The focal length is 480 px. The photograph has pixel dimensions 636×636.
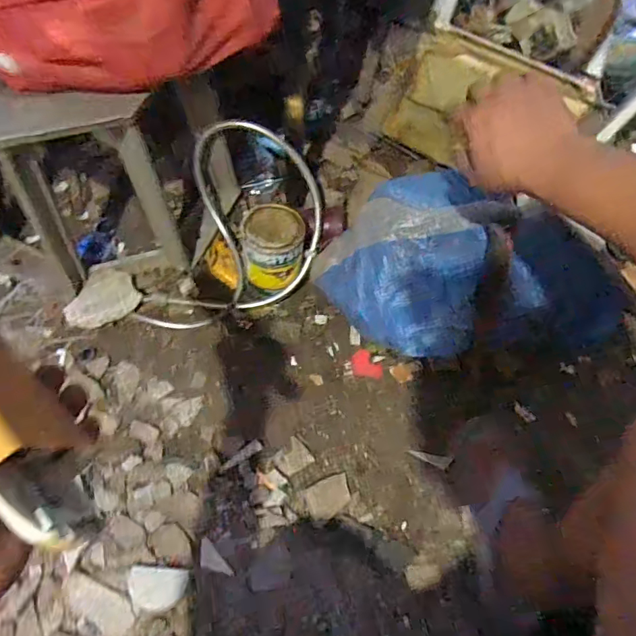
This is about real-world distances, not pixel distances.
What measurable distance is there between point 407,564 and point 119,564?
41.9 cm

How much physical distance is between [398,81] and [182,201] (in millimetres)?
589

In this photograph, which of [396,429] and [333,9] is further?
[333,9]

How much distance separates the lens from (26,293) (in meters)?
0.825

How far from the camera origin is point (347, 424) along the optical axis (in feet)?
2.583

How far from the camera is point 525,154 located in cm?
40.5

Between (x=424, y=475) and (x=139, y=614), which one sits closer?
(x=139, y=614)

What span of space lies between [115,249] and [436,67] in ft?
2.145

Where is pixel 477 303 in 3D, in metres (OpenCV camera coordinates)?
(0.228, -0.019, 0.705)

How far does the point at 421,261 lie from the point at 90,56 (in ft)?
1.587

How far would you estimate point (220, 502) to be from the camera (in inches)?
27.96

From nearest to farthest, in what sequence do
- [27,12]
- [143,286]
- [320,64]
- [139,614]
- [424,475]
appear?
1. [27,12]
2. [139,614]
3. [424,475]
4. [143,286]
5. [320,64]

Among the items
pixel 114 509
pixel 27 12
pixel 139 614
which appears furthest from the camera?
pixel 114 509

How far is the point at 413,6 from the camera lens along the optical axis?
1.134 meters

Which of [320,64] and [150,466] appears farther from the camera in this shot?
[320,64]

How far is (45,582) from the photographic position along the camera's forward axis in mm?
632

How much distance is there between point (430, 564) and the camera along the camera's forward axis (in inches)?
27.68

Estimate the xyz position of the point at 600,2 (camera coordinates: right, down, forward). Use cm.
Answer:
(43.8, -48.9, 79.5)

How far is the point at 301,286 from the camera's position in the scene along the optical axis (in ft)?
2.834

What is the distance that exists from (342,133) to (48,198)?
1.939ft

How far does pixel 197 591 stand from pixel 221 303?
0.459m

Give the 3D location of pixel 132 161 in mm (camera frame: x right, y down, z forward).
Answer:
(-265, -222, 681)

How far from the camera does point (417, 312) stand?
27.49 inches
